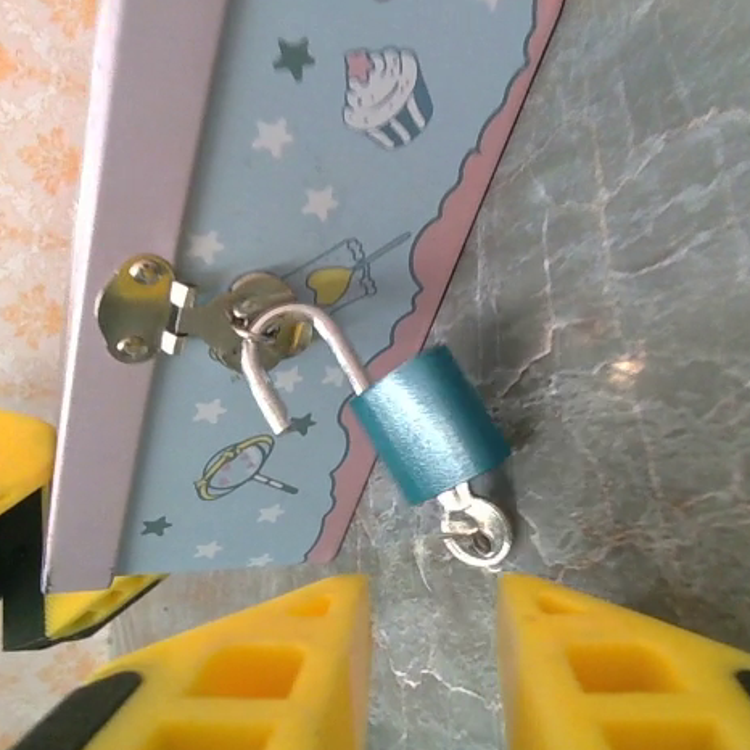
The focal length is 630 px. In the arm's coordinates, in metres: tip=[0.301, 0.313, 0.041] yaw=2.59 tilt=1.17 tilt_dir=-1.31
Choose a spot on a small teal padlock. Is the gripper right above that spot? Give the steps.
Small teal padlock: at (427, 424)
Where the gripper would land: (564, 592)
Offset right in the image ≈ -0.007 m
Offset up in the image ≈ 0.029 m
Image right, in the arm's axes = (cos(yaw), sin(yaw)) = (cos(2.59), sin(2.59)) = (-0.852, 0.524)
Image up, in the arm's axes = (-sin(yaw), cos(yaw)) = (-0.524, -0.852)
Move = offset right × image right + offset up × image up = -0.007 × (-0.852, 0.524) + 0.029 × (-0.524, -0.852) = (-0.009, -0.028) m
Target = tip + move = (0.301, 0.313) + (-0.009, -0.028) = (0.292, 0.285) m
Distance to move = √((-0.009)² + (-0.028)²) = 0.029 m
Lined up (within 0.02 m)? 0.029 ≥ 0.02, so no
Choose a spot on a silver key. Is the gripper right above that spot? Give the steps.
Silver key: at (475, 530)
Where the gripper would land: (564, 592)
Offset right in the image ≈ -0.021 m
Offset up in the image ≈ 0.011 m
Image right, in the arm's axes = (cos(yaw), sin(yaw)) = (cos(2.59), sin(2.59)) = (-0.852, 0.524)
Image up, in the arm's axes = (-sin(yaw), cos(yaw)) = (-0.524, -0.852)
Move = offset right × image right + offset up × image up = -0.021 × (-0.852, 0.524) + 0.011 × (-0.524, -0.852) = (0.012, -0.020) m
Target = tip + move = (0.301, 0.313) + (0.012, -0.020) = (0.313, 0.293) m
Distance to move = √(0.012² + (-0.020)²) = 0.023 m
Lined up (within 0.02 m)? 0.023 ≥ 0.02, so no
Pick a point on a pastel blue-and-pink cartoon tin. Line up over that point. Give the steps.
Pastel blue-and-pink cartoon tin: at (314, 161)
Where the gripper would land: (564, 592)
Offset right in the image ≈ -0.016 m
Offset up in the image ≈ 0.077 m
Image right, in the arm's axes = (cos(yaw), sin(yaw)) = (cos(2.59), sin(2.59)) = (-0.852, 0.524)
Image up, in the arm's axes = (-sin(yaw), cos(yaw)) = (-0.524, -0.852)
Move = offset right × image right + offset up × image up = -0.016 × (-0.852, 0.524) + 0.077 × (-0.524, -0.852) = (-0.027, -0.074) m
Target = tip + move = (0.301, 0.313) + (-0.027, -0.074) = (0.274, 0.239) m
Distance to move = √((-0.027)² + (-0.074)²) = 0.079 m
Lined up before the move (within 0.02 m)? 0.079 ≥ 0.02, so no
